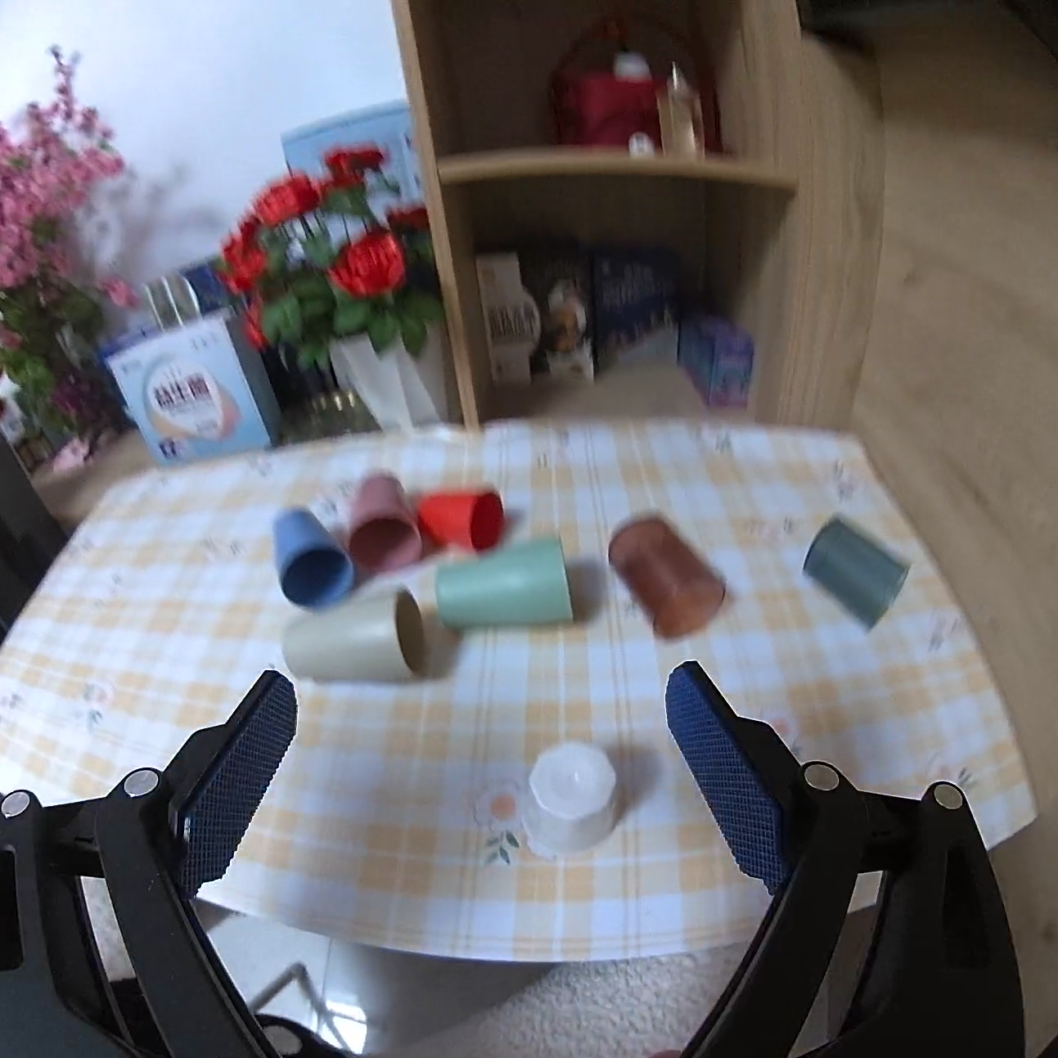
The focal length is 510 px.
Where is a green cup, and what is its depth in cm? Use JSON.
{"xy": [518, 585], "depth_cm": 38.9}
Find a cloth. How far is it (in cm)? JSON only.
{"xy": [386, 832], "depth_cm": 30.9}
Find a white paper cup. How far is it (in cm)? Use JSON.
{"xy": [568, 810], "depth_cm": 24.7}
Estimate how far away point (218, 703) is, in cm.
40.3
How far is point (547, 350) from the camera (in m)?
0.777
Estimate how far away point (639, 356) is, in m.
0.832
